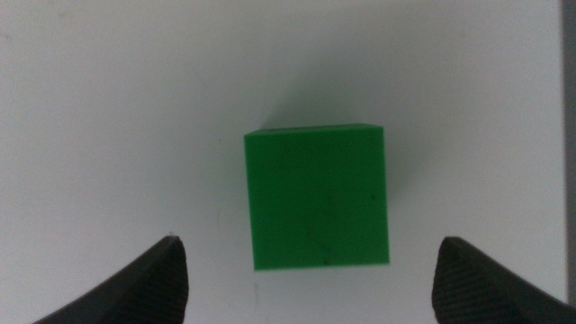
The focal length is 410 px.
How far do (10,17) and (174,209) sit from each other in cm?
11.5

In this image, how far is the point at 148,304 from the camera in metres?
0.09

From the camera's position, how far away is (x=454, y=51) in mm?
183

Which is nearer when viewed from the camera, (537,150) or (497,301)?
(497,301)

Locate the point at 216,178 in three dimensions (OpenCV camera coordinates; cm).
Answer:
(-3.4, 0.8, 19.5)

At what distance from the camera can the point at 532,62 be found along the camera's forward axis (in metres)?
0.18

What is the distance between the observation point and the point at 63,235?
0.20 meters

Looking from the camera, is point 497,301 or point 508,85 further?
point 508,85

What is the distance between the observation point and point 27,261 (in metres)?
0.20

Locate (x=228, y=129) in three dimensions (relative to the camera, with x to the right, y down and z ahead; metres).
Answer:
(-0.028, -0.015, 0.191)

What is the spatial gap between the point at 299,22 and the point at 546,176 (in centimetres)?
13.4

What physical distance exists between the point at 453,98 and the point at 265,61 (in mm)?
87

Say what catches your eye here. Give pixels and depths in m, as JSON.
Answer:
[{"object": "green cube", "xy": [317, 198], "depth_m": 0.147}]

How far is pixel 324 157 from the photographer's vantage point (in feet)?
0.47

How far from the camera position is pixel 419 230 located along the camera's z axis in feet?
0.64

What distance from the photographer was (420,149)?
189mm

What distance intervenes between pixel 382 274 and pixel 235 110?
0.346 feet
